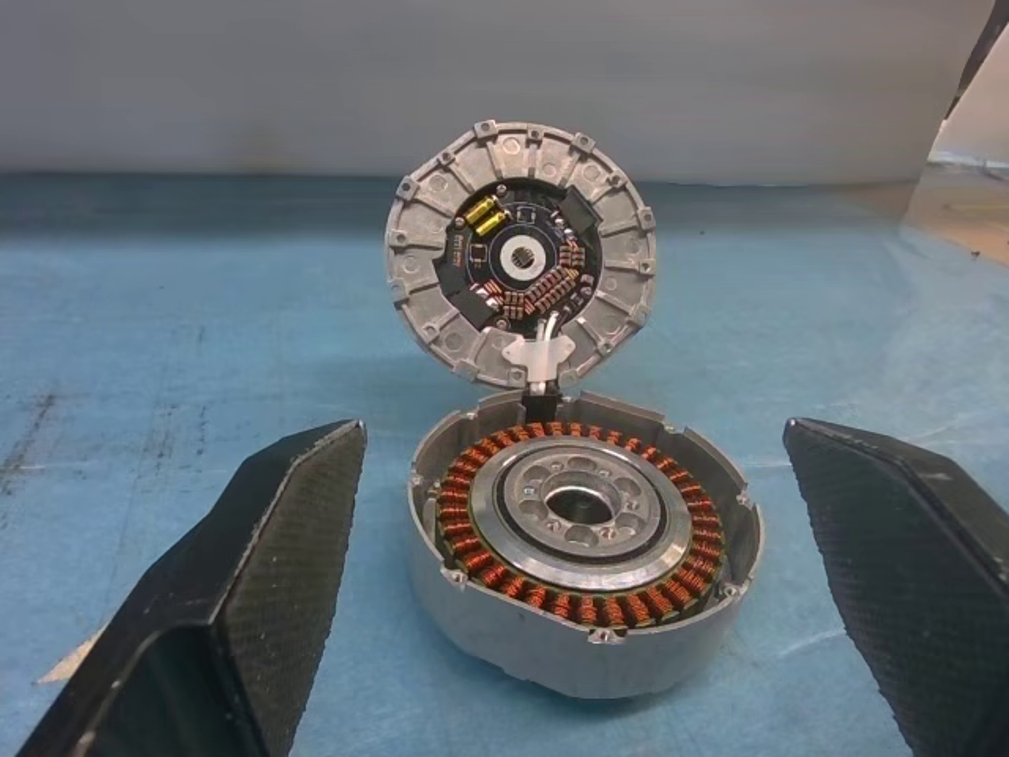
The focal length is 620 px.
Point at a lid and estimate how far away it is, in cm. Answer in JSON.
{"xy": [521, 235], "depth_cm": 20.9}
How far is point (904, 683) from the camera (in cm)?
7.5
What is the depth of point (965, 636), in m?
0.065
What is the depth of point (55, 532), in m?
0.194
